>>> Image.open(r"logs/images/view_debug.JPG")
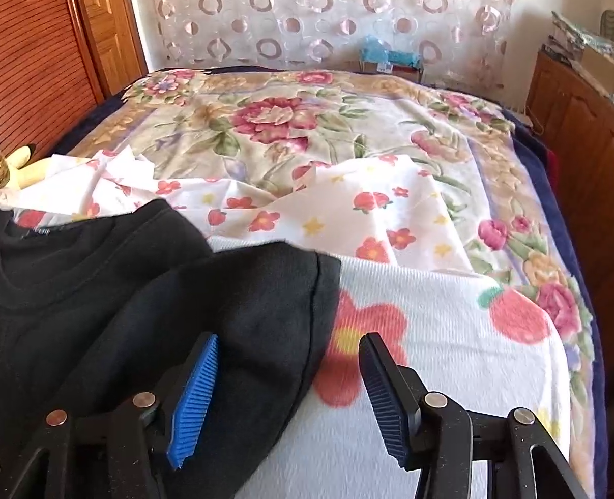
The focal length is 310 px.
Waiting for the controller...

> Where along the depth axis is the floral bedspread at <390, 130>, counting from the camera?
about 76.7 centimetres
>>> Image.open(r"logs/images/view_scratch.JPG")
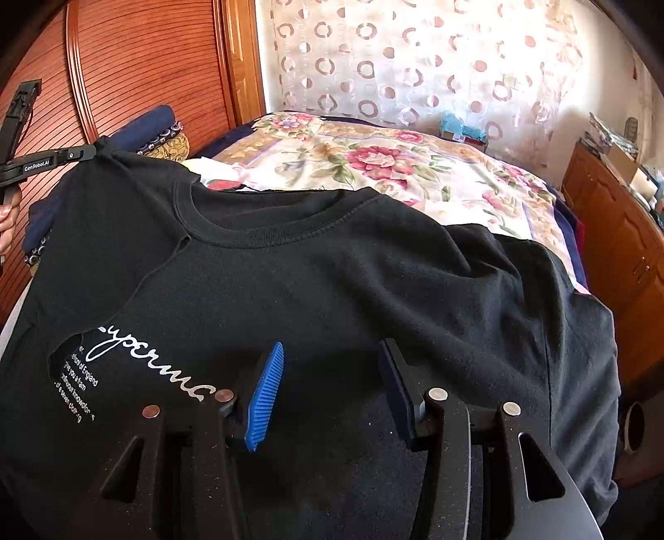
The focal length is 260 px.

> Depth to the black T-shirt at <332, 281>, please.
about 14.2 centimetres
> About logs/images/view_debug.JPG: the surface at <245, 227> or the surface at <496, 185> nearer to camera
the surface at <245, 227>
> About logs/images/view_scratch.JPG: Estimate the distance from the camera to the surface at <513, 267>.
about 14.2 centimetres
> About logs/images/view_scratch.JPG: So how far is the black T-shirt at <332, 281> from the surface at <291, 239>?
about 4.1 centimetres
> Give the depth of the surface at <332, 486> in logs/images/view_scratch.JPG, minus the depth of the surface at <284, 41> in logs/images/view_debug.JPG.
-142.2 centimetres
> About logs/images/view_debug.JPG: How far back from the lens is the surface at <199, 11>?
about 140.0 centimetres
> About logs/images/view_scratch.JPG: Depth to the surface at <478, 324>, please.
about 12.2 centimetres
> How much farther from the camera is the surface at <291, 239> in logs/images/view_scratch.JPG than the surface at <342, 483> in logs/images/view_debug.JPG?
6.6 centimetres
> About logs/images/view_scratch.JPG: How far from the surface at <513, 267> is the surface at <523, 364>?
about 6.7 centimetres
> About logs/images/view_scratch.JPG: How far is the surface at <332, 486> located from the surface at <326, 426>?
about 2.7 centimetres
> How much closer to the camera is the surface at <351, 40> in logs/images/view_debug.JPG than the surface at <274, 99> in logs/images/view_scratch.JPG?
27.8 centimetres
